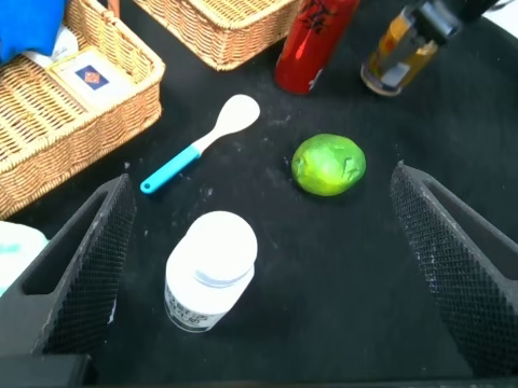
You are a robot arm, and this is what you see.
A grasp on the lime requires a jaw opening of about 7.6 cm.
The lime has a depth from the camera of 35.0 cm.
